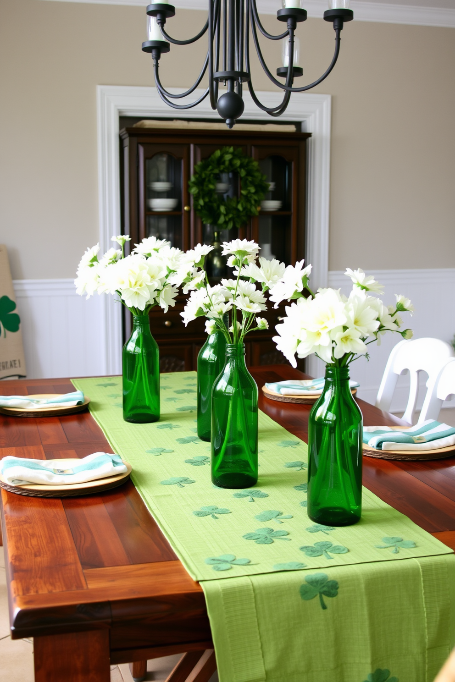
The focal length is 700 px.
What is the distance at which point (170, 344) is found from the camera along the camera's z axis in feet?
13.5

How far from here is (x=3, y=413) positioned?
198 centimetres

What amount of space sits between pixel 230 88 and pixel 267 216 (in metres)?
2.50

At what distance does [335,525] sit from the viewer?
1.21m

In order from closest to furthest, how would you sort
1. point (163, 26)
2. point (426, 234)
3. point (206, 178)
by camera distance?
point (163, 26), point (206, 178), point (426, 234)

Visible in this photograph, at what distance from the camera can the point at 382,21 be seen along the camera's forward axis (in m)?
4.55

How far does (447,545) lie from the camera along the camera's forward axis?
114 centimetres

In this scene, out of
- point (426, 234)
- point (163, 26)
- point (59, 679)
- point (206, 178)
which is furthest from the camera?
point (426, 234)

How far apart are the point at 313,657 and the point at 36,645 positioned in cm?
39

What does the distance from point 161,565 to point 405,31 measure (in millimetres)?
4458

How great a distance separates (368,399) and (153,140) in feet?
7.39

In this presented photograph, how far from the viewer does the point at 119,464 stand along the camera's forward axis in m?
1.46

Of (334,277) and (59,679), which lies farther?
(334,277)

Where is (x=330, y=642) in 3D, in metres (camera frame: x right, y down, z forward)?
(0.15, 0.44, 1.01)

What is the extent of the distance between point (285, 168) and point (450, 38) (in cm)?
156

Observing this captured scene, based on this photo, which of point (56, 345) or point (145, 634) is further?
point (56, 345)

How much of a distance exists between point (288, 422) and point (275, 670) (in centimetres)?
97

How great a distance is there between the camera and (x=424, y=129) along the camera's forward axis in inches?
187

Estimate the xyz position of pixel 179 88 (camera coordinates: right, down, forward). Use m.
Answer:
(-0.29, -1.53, 4.24)

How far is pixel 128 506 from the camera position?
4.30ft

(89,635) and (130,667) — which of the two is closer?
(89,635)

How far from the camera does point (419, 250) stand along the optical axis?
4.88 metres

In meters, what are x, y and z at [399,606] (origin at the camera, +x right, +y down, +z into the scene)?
(0.26, 0.40, 1.05)
